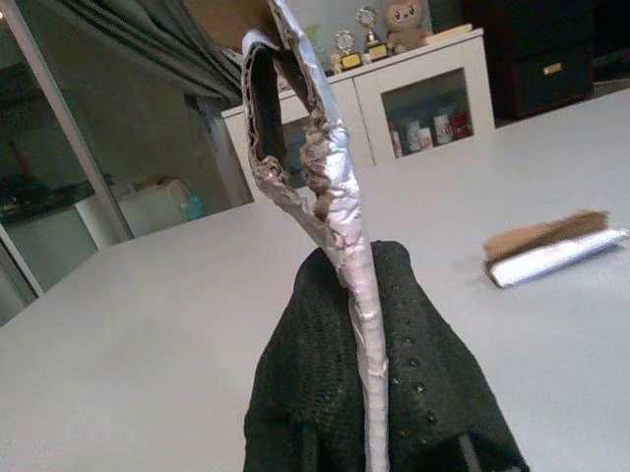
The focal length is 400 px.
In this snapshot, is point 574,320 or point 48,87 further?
point 48,87

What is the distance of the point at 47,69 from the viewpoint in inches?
50.68

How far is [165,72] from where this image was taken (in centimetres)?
124.3

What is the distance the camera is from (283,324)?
7.1cm

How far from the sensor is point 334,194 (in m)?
0.069

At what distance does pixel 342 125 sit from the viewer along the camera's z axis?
0.074m

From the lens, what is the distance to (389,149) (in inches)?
43.71

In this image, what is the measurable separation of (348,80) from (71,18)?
2.773ft

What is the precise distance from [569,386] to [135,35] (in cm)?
138.9

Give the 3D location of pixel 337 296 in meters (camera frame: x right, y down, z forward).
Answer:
(0.003, 0.011, 0.069)

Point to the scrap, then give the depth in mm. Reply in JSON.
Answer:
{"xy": [331, 187], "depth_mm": 69}

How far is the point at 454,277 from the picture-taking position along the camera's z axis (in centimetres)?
30.8

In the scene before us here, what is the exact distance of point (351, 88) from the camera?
1.049 m

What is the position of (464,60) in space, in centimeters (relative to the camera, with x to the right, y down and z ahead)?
(38.2, -45.7, 103.6)

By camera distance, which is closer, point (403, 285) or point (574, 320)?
point (403, 285)

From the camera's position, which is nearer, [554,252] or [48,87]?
[554,252]

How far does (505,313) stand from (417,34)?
1190mm
